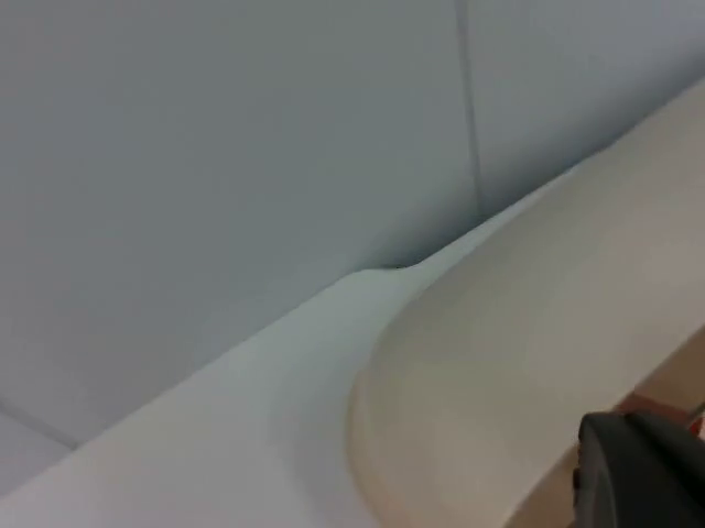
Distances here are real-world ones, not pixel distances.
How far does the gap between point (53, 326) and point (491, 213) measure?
38.1cm

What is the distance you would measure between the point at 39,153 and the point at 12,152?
0.013 metres

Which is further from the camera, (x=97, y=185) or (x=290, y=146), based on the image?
(x=290, y=146)

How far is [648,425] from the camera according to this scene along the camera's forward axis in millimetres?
112

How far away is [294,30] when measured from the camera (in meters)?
0.378

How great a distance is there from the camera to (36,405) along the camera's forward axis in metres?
0.485

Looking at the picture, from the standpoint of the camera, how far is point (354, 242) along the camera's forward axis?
548mm

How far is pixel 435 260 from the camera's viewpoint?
563 mm

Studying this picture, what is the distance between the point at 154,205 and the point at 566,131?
0.366 meters

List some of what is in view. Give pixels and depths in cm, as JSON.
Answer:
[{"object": "partition wall", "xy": [221, 144], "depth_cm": 40.9}]

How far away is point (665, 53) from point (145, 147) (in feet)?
1.501

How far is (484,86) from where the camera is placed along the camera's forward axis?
0.497m

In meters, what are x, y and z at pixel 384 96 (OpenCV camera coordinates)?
(0.019, -0.120, 0.452)

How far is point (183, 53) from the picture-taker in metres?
0.354

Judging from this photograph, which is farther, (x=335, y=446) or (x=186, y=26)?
(x=335, y=446)

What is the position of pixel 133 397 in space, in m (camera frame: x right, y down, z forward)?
(-0.177, 0.097, 0.538)

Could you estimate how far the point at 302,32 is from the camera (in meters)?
0.383

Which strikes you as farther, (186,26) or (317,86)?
(317,86)
